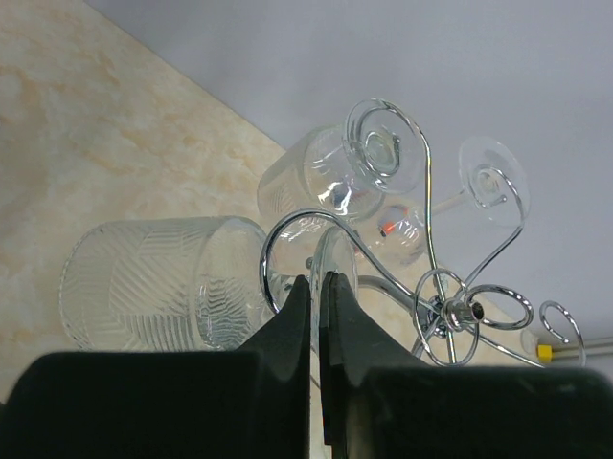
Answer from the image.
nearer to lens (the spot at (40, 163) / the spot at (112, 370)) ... The spot at (112, 370)
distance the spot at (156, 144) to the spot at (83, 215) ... 5.1 inches
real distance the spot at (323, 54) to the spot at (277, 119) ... 5.2 inches
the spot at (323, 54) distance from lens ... 19.8 inches
